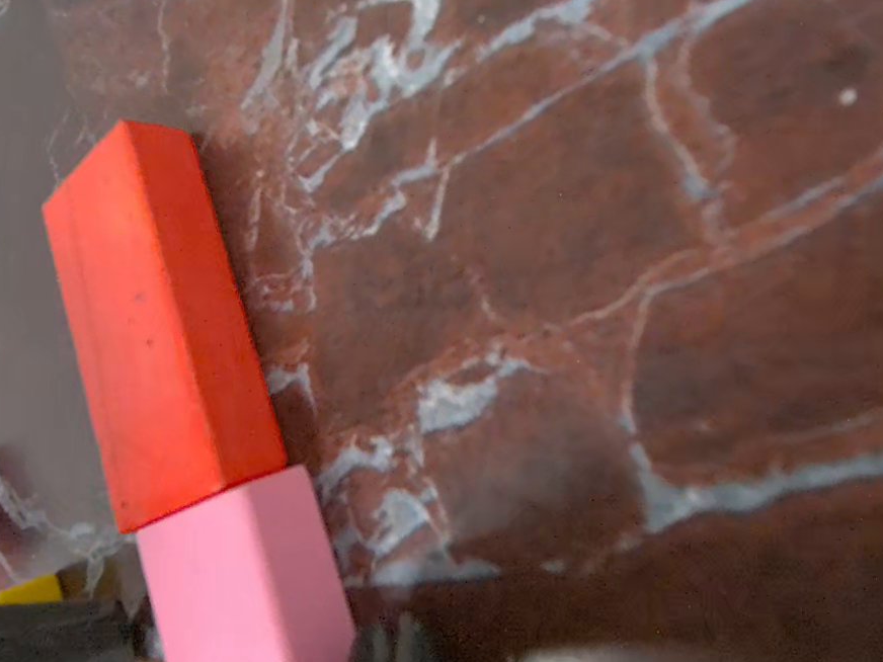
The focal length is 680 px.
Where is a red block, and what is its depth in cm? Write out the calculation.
Position in the image: (170, 366)
Edge pixels: (103, 139), (204, 498)
Apparent span = sqrt((204 - 103)**2 + (498 - 139)**2) = 373 px
Real span ~ 5.9 cm
Distance from the camera = focal length * real span / apparent span = 680 * 5.9 / 373 = 10.8 cm
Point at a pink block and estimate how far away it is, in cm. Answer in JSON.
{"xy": [251, 610], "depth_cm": 9.6}
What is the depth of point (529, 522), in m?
0.087
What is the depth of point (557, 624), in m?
0.085
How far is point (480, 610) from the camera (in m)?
0.092
